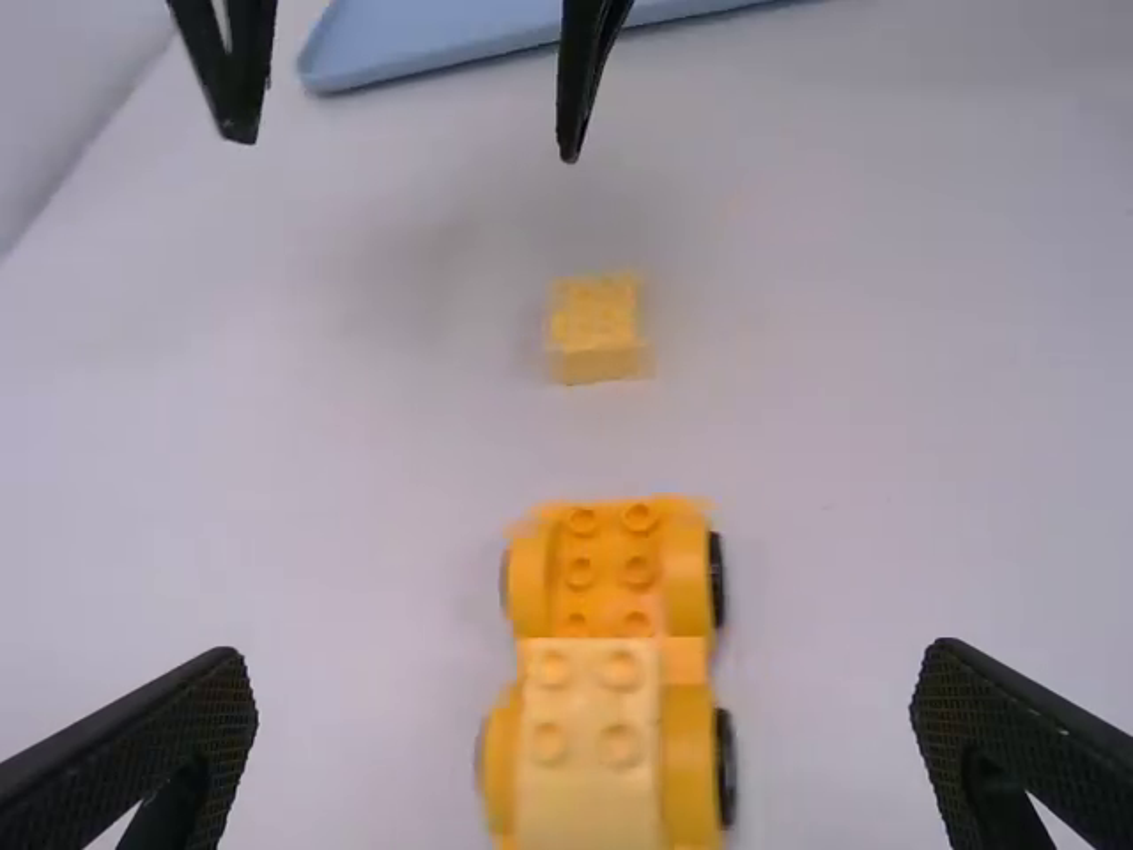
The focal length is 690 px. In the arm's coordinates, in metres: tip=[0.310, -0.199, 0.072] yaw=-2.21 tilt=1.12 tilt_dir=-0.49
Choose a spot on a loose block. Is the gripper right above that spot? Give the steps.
Loose block: pixel (599, 330)
Where the gripper would land: (681, 777)
Error right in the image ~ -0.018 m
Error up in the image ~ 0.148 m
Image right, in the arm's axes = (cos(yaw), sin(yaw)) = (cos(-2.21), sin(-2.21)) = (-0.597, -0.803)
Image up, in the arm's axes = (-sin(yaw), cos(yaw)) = (0.803, -0.597)
Move = error right * image right + error up * image up = -0.018 * (-0.597, -0.803) + 0.148 * (0.803, -0.597) = (0.130, -0.074) m
Target = tip + move = (0.310, -0.199) + (0.130, -0.074) = (0.440, -0.273) m
Length of the move = sqrt(0.130**2 + (-0.074)**2) = 0.150 m
Lined up (within 0.02 m)? 0.150 >= 0.02, so no
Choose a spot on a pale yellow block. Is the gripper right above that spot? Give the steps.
Pale yellow block: pixel (586, 753)
Where the gripper would land: (681, 777)
Error right in the image ~ -0.019 m
Error up in the image ~ 0.005 m
Image right, in the arm's axes = (cos(yaw), sin(yaw)) = (cos(-2.21), sin(-2.21)) = (-0.597, -0.803)
Image up, in the arm's axes = (-sin(yaw), cos(yaw)) = (0.803, -0.597)
Move = error right * image right + error up * image up = -0.019 * (-0.597, -0.803) + 0.005 * (0.803, -0.597) = (0.015, 0.012) m
Target = tip + move = (0.310, -0.199) + (0.015, 0.012) = (0.325, -0.187) m
Length of the move = sqrt(0.015**2 + 0.012**2) = 0.019 m
Lined up (within 0.02 m)? 0.019 < 0.02, so yes
